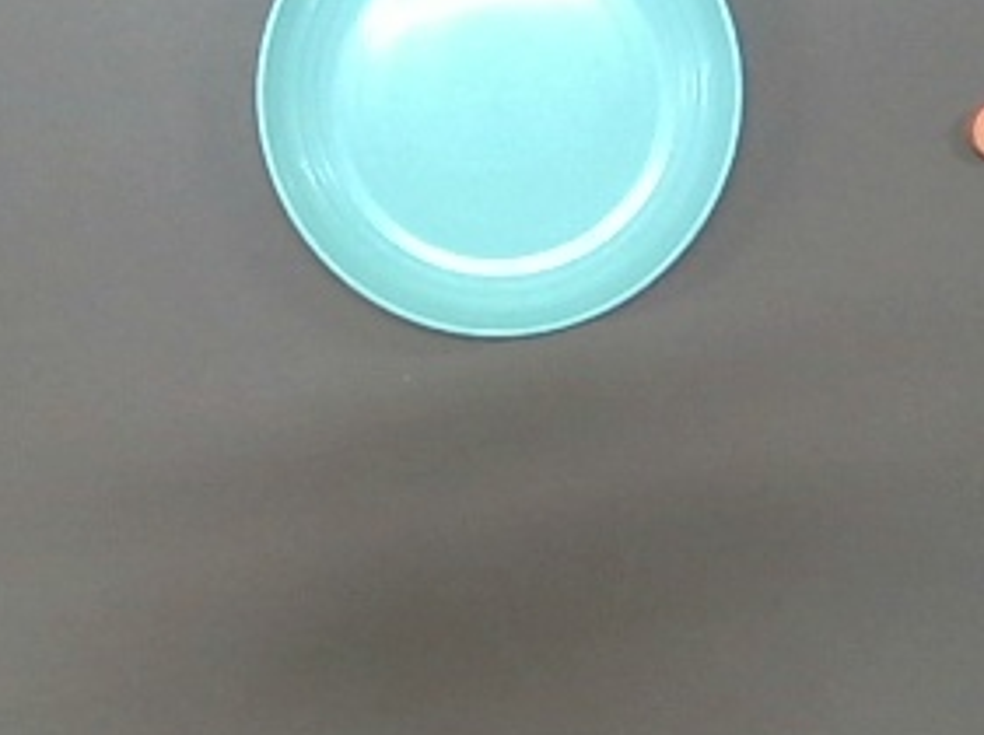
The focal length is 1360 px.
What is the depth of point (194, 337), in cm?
59.2
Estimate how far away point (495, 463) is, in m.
0.599
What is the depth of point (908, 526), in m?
0.600
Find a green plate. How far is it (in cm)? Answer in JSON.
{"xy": [499, 92], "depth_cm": 57.0}
